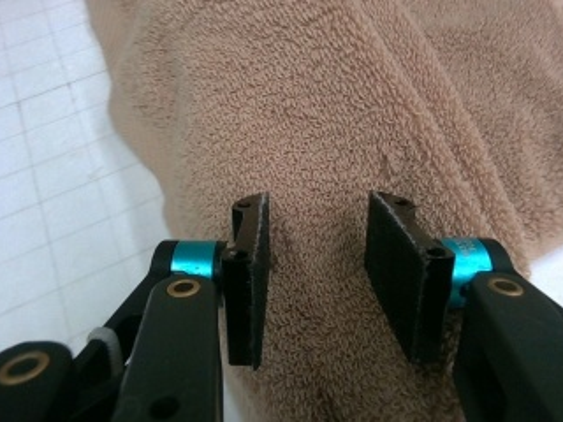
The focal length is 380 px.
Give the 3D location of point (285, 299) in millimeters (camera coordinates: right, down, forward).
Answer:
(1, 26, 111)

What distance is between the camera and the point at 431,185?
0.414 ft

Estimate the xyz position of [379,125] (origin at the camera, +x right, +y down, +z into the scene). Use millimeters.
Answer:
(36, -31, 140)

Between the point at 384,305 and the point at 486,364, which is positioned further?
the point at 384,305

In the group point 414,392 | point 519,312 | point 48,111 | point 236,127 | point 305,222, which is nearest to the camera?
point 519,312

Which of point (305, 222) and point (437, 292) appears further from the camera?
point (305, 222)

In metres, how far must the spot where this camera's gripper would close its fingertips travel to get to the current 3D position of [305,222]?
0.016

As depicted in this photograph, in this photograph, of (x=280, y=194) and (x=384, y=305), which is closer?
(x=384, y=305)

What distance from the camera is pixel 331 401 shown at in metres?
0.097

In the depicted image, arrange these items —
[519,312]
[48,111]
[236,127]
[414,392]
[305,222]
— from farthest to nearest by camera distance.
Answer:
[48,111] → [236,127] → [305,222] → [414,392] → [519,312]

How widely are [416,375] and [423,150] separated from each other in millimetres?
74

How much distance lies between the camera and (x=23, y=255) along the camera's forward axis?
14.3 cm

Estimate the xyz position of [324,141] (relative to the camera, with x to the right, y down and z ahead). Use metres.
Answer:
(0.016, -0.026, 0.144)

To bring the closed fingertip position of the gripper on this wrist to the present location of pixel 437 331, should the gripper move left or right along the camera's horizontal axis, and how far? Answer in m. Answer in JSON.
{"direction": "right", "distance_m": 0.024}

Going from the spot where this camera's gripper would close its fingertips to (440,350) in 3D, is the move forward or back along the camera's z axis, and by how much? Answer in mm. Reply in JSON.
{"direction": "back", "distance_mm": 30}

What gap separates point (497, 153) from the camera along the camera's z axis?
15.5 centimetres

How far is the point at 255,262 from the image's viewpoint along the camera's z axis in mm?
77

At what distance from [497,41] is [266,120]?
12.3cm

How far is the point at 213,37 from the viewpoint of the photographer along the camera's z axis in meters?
0.167

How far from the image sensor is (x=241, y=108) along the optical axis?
154 millimetres

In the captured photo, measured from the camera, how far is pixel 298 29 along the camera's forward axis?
163mm

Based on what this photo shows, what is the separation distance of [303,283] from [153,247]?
0.061 m

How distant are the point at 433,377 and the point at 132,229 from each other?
0.113 m

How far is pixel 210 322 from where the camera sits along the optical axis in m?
0.061

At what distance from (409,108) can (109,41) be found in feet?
0.489

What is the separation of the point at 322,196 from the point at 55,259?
0.102 metres

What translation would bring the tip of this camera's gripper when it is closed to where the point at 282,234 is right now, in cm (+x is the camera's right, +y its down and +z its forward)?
(-0.8, 0.1, 1.3)
